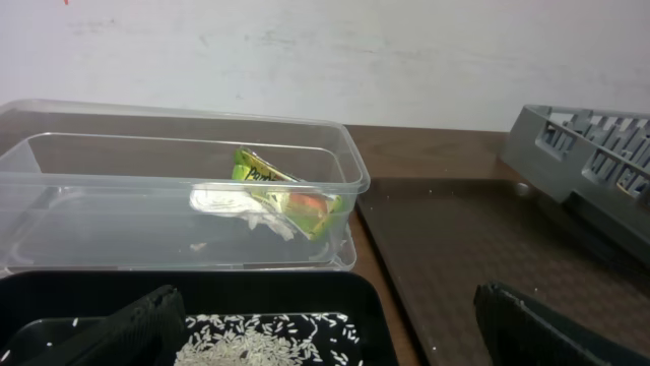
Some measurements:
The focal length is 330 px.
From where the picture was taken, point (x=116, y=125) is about 13.0 inches away.
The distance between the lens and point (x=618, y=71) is 28.2 inches.
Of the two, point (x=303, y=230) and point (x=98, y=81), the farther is point (x=98, y=81).
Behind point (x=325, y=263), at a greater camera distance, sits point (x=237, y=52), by 8.2 inches.
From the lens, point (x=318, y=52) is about 21.9 inches away.
